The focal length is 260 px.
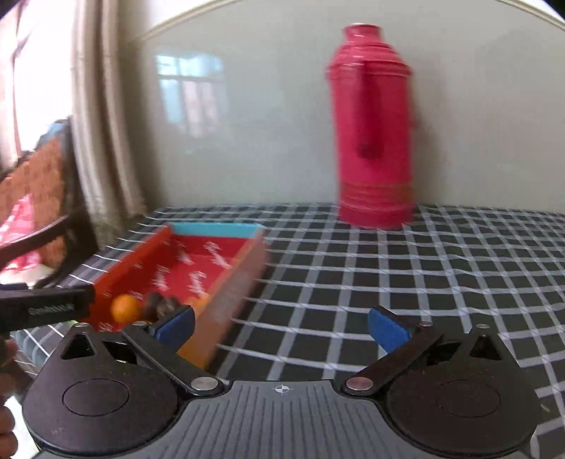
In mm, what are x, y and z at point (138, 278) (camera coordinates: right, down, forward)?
(-195, 46, 319)

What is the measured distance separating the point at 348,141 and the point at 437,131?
0.230 metres

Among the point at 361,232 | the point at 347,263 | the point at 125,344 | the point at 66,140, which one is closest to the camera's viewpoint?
the point at 125,344

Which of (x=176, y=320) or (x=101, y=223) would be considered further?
(x=101, y=223)

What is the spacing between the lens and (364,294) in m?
0.284

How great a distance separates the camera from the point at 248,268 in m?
0.296

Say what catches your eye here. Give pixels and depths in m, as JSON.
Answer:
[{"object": "checked tablecloth", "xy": [405, 282], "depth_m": 0.289}]

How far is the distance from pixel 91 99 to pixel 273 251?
2.060 feet

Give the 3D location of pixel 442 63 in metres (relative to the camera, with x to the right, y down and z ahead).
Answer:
(0.326, -0.368, 0.365)

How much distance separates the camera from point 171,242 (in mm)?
386

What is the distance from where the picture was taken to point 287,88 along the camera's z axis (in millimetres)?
488

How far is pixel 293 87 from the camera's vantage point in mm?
483

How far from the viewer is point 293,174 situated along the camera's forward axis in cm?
56.8

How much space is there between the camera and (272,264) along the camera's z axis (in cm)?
36.4

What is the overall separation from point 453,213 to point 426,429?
0.523m

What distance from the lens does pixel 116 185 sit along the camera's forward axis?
608mm

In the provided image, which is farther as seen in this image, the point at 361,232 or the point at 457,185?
the point at 457,185

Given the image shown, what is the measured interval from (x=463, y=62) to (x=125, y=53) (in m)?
0.879
